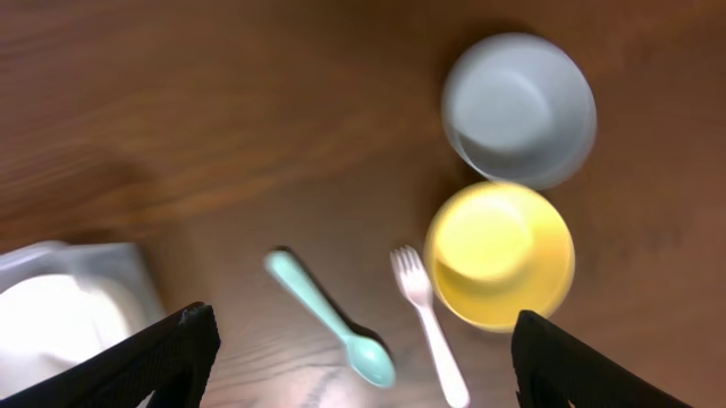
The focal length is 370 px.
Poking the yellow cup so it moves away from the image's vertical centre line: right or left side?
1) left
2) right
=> 1
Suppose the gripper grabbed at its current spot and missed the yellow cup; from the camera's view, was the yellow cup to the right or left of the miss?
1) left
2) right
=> 2
